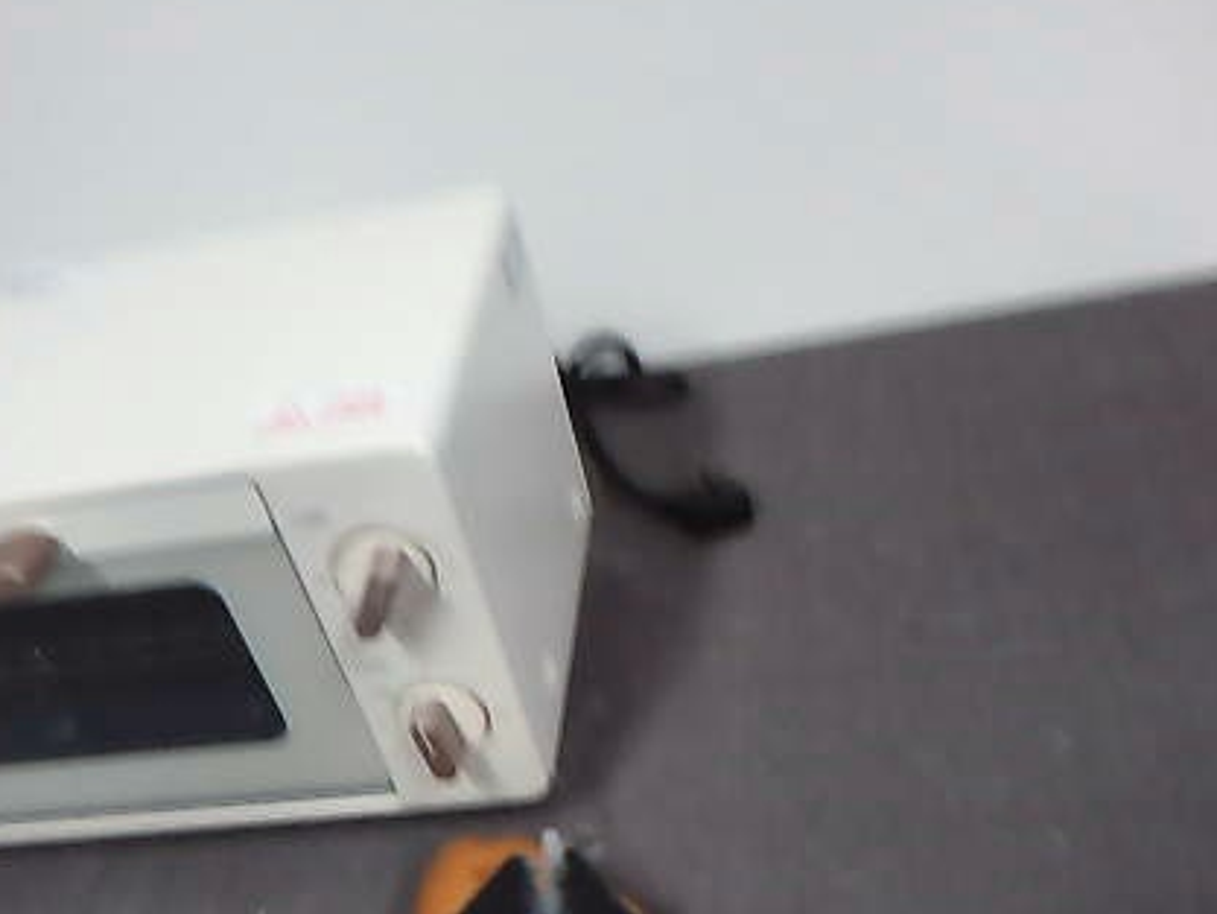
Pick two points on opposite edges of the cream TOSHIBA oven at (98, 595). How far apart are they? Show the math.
True span ≈ 25.1 cm
Edge pixels: (44, 274), (138, 829)
Apparent span = √((138 − 44)² + (829 − 274)²) = 563 px
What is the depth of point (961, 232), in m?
0.757
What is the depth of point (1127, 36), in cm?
68.0
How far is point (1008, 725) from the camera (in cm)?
54.4
